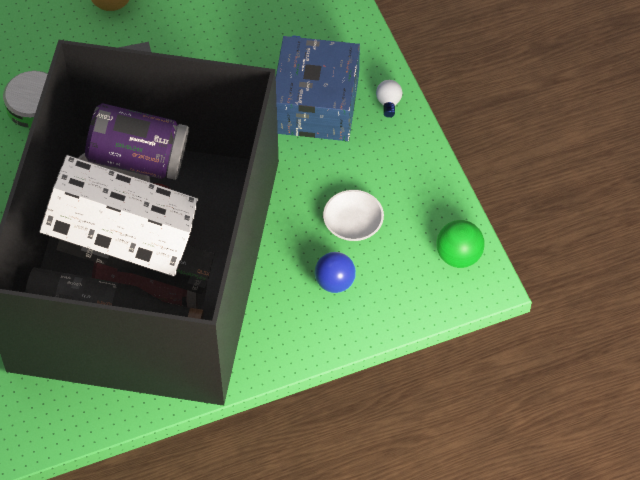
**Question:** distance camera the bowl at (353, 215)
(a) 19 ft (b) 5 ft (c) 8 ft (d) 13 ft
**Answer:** (c)

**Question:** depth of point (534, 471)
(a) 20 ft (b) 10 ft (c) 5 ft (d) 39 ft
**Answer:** (b)

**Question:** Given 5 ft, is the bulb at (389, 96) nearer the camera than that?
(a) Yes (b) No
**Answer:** (b)

